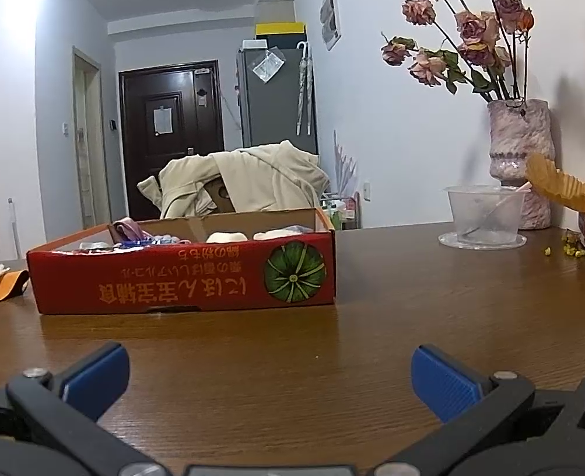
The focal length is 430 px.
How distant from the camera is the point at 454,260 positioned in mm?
557

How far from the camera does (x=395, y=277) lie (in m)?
0.50

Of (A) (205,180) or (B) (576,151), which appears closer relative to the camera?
(B) (576,151)

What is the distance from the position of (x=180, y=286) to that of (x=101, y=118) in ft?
14.03

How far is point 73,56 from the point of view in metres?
3.28

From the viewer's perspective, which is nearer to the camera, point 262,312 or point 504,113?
point 262,312

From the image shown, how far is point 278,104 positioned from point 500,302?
3.05m

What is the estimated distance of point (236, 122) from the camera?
15.930 ft

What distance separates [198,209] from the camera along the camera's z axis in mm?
1327

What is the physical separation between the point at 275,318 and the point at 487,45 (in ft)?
1.95

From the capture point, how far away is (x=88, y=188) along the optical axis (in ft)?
12.63

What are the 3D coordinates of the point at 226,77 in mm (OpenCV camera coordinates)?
(-749, -1852, 4753)

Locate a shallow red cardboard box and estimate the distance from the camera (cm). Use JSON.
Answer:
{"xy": [184, 280], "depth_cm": 41.2}

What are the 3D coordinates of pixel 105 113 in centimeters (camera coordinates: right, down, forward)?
(-199.5, -134.8, 423.6)

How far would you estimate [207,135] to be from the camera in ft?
15.91

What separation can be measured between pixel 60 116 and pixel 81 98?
0.81m

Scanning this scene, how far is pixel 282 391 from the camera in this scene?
0.26 m

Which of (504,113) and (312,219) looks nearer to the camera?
(312,219)

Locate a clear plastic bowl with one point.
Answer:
[483, 215]
